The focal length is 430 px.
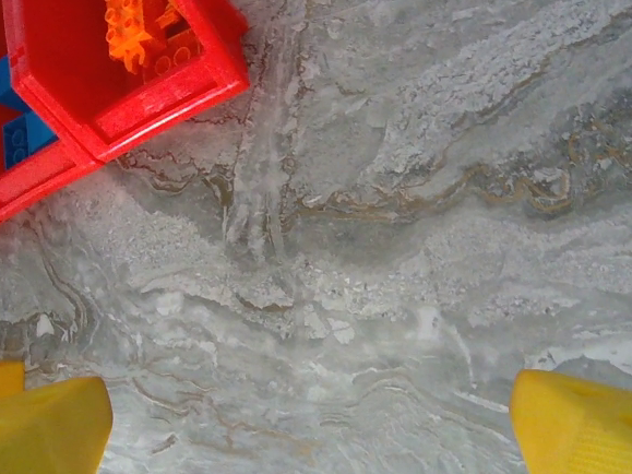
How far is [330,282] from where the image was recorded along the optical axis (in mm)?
241

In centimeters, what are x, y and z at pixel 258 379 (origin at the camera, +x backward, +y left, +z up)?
(-25.4, 3.5, -8.5)

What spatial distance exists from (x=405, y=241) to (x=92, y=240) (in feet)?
0.789

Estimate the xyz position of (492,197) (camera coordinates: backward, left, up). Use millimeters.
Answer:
(-210, -87, 20)

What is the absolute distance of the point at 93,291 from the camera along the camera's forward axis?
318 mm

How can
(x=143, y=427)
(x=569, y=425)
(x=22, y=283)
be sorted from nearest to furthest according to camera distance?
(x=569, y=425) < (x=143, y=427) < (x=22, y=283)

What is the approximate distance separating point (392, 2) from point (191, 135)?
0.502 ft

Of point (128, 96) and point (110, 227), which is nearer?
point (128, 96)

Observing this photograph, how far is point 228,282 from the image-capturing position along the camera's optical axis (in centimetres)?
26.9

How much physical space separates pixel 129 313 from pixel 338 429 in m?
0.169

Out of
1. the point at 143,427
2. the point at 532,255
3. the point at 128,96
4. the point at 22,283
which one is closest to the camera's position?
the point at 532,255

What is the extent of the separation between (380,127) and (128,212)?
19.4 centimetres

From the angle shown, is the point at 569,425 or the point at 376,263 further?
the point at 376,263

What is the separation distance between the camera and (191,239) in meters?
0.284

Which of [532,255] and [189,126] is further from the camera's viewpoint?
[189,126]

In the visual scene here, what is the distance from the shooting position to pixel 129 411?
29.3 cm

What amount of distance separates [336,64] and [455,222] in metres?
0.116

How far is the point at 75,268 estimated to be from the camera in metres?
0.329

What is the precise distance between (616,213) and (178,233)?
9.74 inches

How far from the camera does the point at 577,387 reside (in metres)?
0.083

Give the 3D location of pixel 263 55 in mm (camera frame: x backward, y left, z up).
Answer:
(-274, 34, 118)

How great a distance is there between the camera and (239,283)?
0.265 metres

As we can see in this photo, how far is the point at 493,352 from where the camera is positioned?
0.204 m
